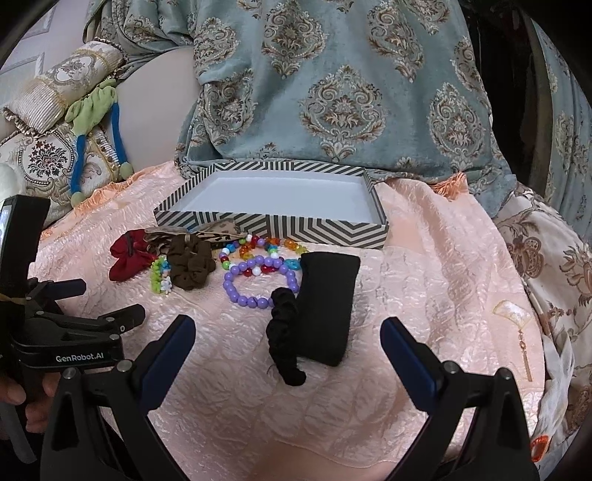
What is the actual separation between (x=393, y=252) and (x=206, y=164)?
1.658ft

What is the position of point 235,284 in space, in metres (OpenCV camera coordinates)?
(-0.051, 0.032, 0.223)

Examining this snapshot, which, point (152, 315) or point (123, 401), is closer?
point (123, 401)

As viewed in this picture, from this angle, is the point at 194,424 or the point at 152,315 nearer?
the point at 194,424

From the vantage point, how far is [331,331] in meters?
0.140

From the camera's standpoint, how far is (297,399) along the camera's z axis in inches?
5.02

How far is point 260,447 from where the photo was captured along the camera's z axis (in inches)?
4.08

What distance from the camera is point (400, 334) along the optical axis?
87 millimetres

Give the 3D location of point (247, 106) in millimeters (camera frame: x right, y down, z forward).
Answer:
(-100, -380, 493)

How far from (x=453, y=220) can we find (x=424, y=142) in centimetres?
26.3

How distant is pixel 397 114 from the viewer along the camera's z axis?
40.0 centimetres

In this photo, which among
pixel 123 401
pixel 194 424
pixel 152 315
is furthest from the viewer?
pixel 152 315

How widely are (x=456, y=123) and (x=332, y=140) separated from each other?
339 millimetres

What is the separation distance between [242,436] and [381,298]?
6.56 inches

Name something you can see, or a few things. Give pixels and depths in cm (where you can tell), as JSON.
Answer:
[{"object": "black scrunchie", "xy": [285, 344], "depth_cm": 13.2}, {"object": "black pouch", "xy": [328, 307], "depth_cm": 15.5}, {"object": "purple bead bracelet", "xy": [255, 285]}, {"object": "brown scrunchie", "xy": [191, 265], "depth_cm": 21.2}, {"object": "red bow", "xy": [128, 259], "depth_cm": 23.2}, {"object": "striped box", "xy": [274, 228], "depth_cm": 27.7}]

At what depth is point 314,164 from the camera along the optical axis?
43.5 cm

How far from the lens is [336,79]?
433mm

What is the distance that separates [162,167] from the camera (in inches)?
23.65
